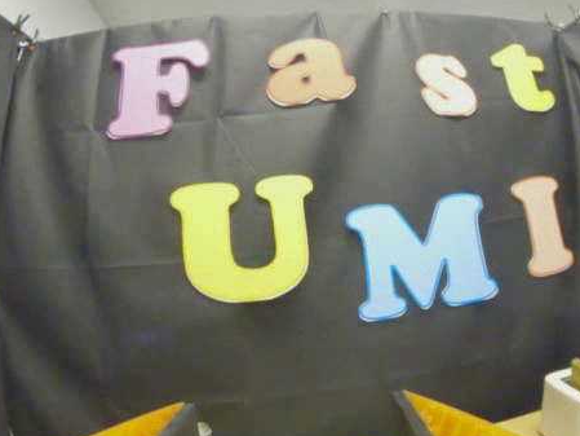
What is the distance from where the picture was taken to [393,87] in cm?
113.9

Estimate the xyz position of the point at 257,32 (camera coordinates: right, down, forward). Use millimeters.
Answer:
(-105, -662, 1184)

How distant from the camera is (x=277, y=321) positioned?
38.11 inches

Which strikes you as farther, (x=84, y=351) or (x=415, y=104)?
(x=415, y=104)

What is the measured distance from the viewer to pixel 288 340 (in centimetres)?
96.0

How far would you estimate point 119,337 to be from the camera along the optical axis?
93.5 centimetres

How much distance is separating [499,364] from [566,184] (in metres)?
0.659

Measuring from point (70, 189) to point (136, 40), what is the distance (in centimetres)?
59.2

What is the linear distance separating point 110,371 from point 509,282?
3.568 ft

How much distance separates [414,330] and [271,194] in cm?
53.0

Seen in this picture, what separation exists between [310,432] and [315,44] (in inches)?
49.12

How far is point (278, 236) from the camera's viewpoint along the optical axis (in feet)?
3.275

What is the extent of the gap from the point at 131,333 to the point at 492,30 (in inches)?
63.00

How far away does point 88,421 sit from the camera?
88.4 centimetres

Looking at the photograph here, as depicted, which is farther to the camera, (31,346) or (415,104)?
(415,104)

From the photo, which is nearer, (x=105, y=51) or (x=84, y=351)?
(x=84, y=351)

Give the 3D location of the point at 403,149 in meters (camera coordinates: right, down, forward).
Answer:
(0.313, -0.212, 1.089)

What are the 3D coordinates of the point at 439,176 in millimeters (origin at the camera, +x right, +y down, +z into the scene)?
(413, -126, 1077)

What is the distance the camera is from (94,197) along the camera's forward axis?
3.333ft

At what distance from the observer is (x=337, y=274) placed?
3.278 feet

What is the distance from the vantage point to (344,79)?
3.727 ft
